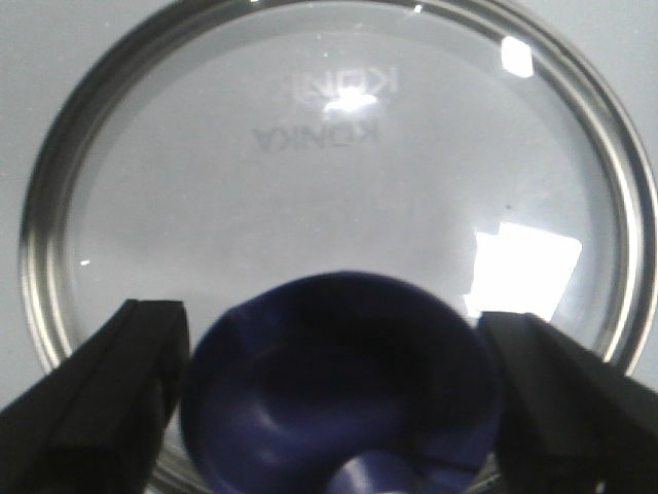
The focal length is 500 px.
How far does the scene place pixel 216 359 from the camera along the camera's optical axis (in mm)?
88

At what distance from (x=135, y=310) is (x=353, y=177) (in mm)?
70

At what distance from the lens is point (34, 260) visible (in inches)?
5.81

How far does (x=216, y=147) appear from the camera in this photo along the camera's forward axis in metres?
0.141

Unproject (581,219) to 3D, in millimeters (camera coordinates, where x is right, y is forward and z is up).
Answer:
(71, 144, 1)

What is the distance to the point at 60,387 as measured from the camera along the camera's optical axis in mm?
78

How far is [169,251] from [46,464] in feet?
0.284

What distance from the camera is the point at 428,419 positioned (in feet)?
0.287

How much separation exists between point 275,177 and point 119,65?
5.0 centimetres

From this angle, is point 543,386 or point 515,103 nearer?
point 543,386

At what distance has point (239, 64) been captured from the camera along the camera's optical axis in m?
0.135

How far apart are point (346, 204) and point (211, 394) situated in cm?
7.2

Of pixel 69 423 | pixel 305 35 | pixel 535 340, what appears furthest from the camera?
pixel 305 35

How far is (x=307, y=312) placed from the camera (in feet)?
0.289

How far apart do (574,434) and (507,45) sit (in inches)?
3.78

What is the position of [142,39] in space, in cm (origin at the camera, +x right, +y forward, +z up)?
(-4.9, 13.3, 4.8)

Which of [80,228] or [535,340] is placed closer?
[535,340]

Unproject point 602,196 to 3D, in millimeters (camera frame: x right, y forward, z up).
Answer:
(76, 142, 8)

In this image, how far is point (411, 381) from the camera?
8.8 cm

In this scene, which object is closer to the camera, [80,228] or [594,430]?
[594,430]

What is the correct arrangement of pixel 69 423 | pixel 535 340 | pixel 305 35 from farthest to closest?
pixel 305 35 > pixel 535 340 > pixel 69 423

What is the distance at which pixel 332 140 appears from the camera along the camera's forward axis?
140 mm

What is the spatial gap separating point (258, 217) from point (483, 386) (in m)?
0.082
